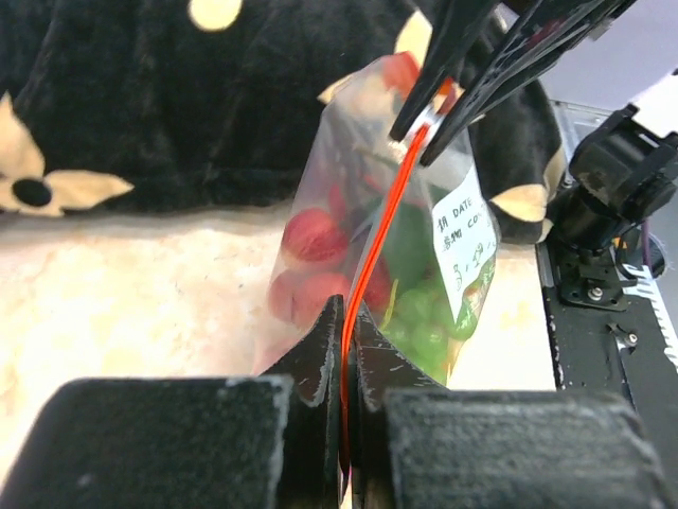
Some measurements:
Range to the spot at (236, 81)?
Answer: Approx. 35.5 centimetres
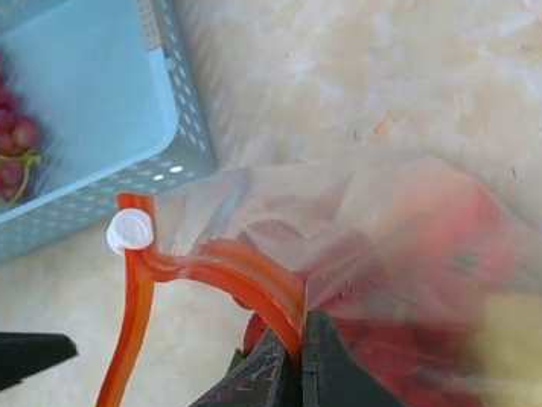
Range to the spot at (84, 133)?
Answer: Approx. 47.9 centimetres
